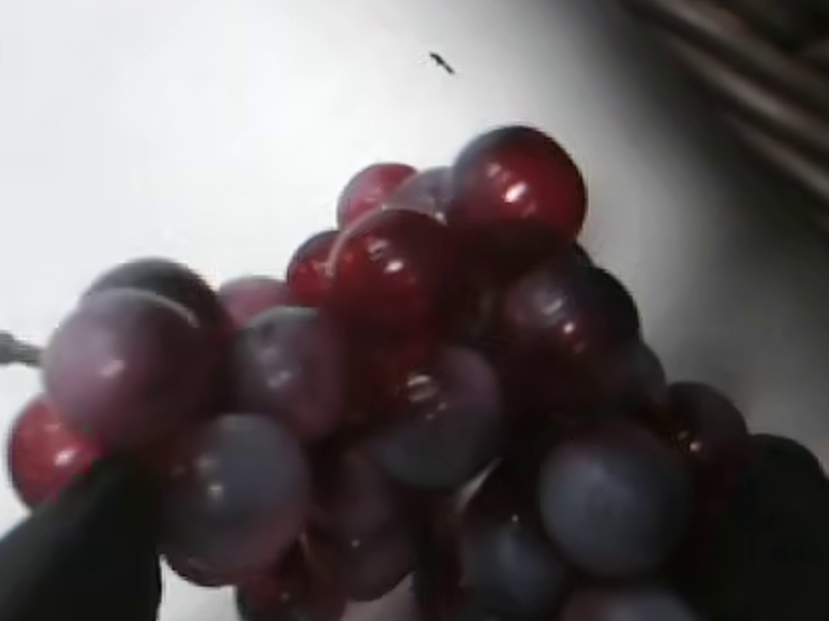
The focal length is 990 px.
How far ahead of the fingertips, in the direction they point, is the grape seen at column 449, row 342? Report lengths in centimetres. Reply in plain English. Moving straight along its axis, the tool tip reaches the level of the grape seen at column 449, row 342 after 1.5 centimetres.
